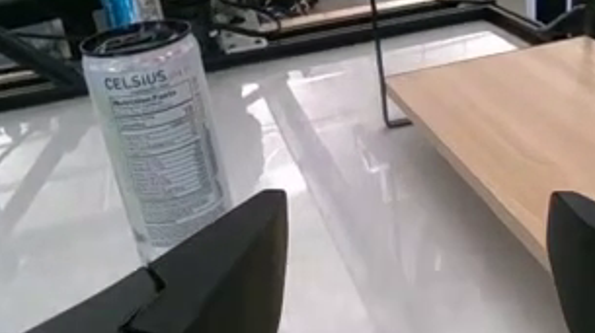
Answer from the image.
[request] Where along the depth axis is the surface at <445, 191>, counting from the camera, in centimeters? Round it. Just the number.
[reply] 44
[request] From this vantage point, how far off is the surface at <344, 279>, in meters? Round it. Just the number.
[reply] 0.38
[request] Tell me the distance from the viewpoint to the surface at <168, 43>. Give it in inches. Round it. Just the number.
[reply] 12
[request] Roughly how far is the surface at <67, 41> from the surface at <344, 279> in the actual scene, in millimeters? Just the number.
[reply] 853
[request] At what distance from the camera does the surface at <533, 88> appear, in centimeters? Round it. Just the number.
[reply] 46
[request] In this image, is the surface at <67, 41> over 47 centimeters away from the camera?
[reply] Yes.
